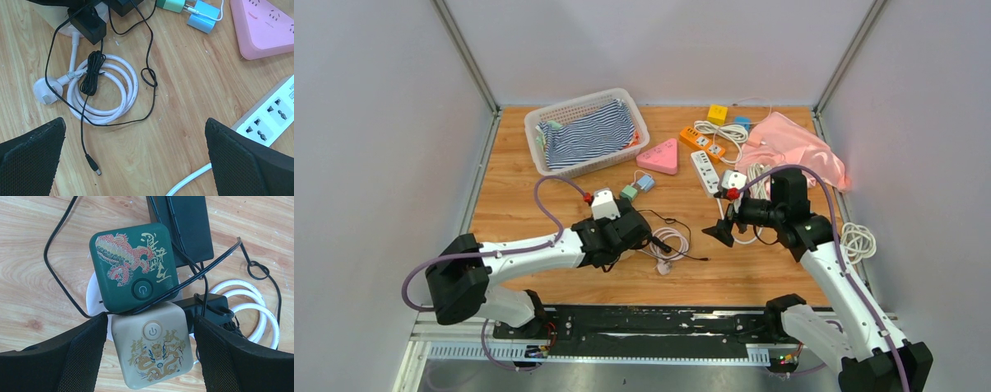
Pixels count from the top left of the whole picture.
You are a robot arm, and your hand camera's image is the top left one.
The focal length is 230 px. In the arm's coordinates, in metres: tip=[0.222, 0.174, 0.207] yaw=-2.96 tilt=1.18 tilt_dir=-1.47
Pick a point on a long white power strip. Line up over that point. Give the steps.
Long white power strip: pixel (276, 107)
Spot straight below the gripper: (116, 147)
Gap right in the picture ≈ 0.234 m
Gap up in the picture ≈ 0.057 m
Picture right, in the arm's axes = (cos(yaw), sin(yaw)) = (cos(-2.96), sin(-2.96)) = (-0.984, -0.181)
Picture up, in the arm's axes = (-sin(yaw), cos(yaw)) = (0.181, -0.984)
Move = gap right · picture right + gap up · picture up = 0.234 · (-0.984, -0.181) + 0.057 · (0.181, -0.984) = (-0.220, -0.098) m
Goal = tip + move = (0.222, 0.174) + (-0.220, -0.098) = (0.002, 0.076) m
Distance to move = √((-0.220)² + (-0.098)²) = 0.241 m
Lined up before moving (within 0.02 m)? 0.241 ≥ 0.02, so no
